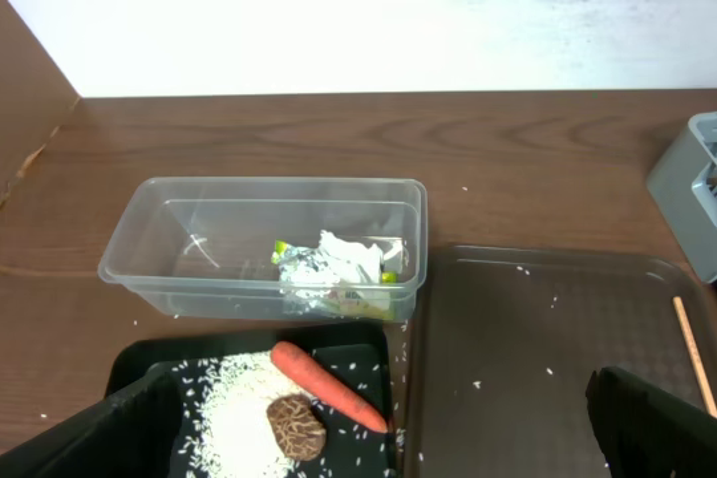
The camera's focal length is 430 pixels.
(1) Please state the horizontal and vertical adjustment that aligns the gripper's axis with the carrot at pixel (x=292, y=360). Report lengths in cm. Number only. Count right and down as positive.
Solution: [-9.1, 22.0]
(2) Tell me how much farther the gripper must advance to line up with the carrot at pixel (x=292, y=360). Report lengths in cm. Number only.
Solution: 25.6
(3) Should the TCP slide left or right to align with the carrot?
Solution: left
